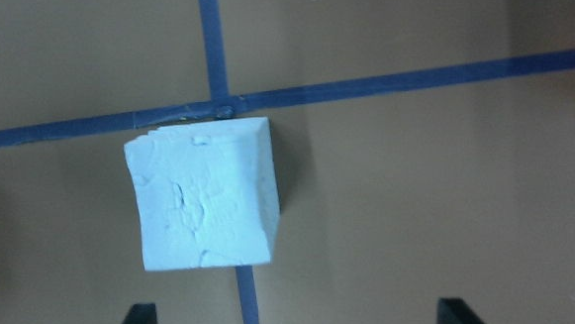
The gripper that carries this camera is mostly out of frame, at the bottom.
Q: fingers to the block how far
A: ~0.069 m.
